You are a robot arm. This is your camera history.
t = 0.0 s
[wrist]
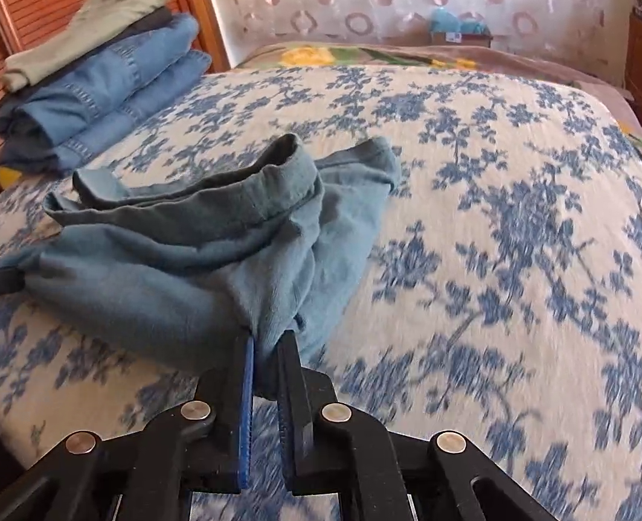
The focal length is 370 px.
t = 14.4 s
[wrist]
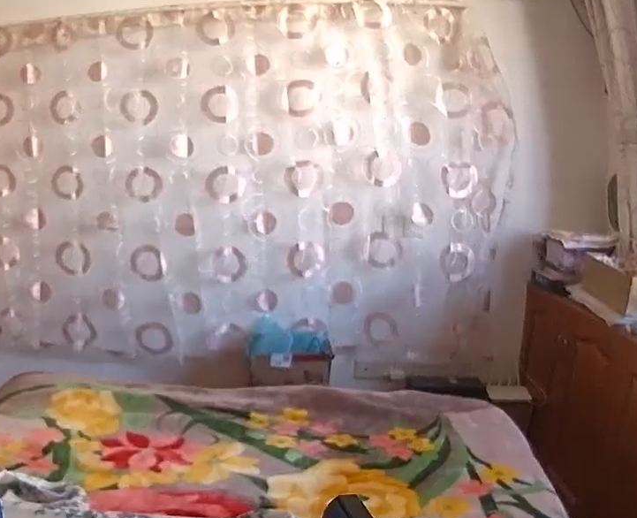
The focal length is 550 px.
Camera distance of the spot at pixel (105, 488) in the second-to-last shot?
5.8 cm.
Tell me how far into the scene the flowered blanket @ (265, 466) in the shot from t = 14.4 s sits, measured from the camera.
116.4 cm.
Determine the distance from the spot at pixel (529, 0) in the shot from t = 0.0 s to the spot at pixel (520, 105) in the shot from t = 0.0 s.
179.5 cm.
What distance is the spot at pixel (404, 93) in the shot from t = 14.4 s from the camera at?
210.5 cm.
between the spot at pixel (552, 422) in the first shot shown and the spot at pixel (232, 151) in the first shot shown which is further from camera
The spot at pixel (232, 151) in the first shot shown.
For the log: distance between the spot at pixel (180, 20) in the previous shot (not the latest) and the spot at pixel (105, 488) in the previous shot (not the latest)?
49.6 cm.
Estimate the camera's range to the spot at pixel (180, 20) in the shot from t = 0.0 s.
37.8 cm.
